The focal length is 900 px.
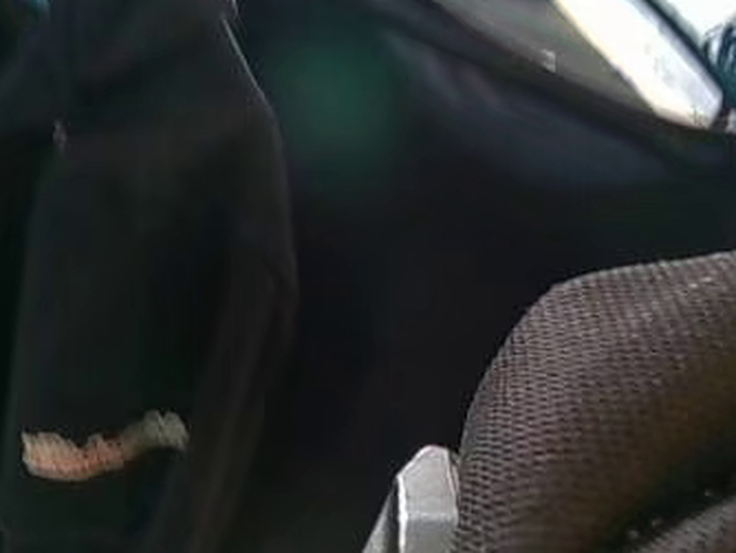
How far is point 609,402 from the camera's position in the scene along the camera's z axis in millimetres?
61

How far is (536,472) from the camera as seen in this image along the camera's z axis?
0.061m

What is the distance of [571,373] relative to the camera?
64mm

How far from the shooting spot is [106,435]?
388mm

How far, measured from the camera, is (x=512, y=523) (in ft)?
0.195

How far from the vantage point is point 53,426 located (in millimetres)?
386

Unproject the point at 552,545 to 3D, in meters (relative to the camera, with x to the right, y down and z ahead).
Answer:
(0.012, 0.018, 0.057)

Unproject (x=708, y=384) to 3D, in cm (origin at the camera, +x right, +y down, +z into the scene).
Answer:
(2.3, 0.7, 6.0)

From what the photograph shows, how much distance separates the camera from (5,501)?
41.5 centimetres

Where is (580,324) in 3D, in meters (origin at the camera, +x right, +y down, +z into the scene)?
(0.016, 0.004, 0.068)

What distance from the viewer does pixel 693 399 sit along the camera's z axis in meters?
0.059

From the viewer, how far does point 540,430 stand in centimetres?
6.2
